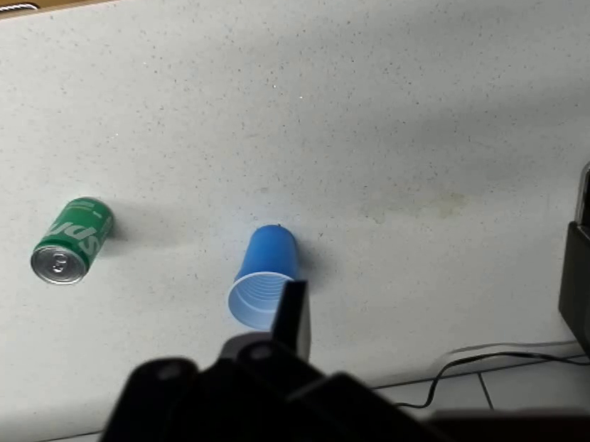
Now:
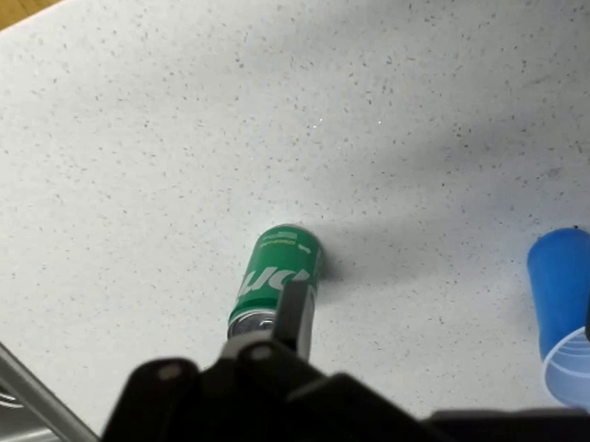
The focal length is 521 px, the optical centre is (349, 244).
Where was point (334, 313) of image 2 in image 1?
[120, 263]
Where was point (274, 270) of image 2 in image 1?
[70, 224]
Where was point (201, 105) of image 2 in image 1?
[33, 110]
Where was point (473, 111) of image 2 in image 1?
[214, 145]
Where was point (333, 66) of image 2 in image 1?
[126, 103]
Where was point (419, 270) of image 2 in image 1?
[182, 240]
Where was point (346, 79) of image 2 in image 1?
[134, 112]
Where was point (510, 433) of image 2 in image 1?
on the gripper
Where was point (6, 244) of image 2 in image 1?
out of view
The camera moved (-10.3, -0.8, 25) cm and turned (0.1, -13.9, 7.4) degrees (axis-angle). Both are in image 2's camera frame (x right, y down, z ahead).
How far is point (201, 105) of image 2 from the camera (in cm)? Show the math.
In image 1: (33, 110)
Lens distortion: small
With the camera's turn undone = (33, 110) rotated by (-0.1, 13.9, -7.4) degrees = (174, 155)
Shift in y = 155 − 105 = 50 px
Pixels from centre = 155 − 244 = -89 px
Depth = (focal length × move down − pixels from centre × move ahead) ÷ shift = (521 × (-0.8) − (-89) × 25) ÷ 50 = (-416.8 − (-2225)) ÷ 50 = 1808.2 ÷ 50 = 36.2 cm
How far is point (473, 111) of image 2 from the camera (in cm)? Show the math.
In image 1: (214, 145)
Lens distortion: small
With the camera's turn undone = (214, 145) rotated by (-0.1, 13.9, -7.4) degrees = (332, 159)
Shift in x = 332 − 473 = -141 px
Pixels from centre = 332 − 349 = -17 px
Depth = (focal length × move right − pixels from centre × move ahead) ÷ shift = (521 × (-10.3) − (-17) × 25) ÷ (-141) = (-5366.3 − (-425)) ÷ (-141) = -4941.3 ÷ (-141) = 35.0 cm
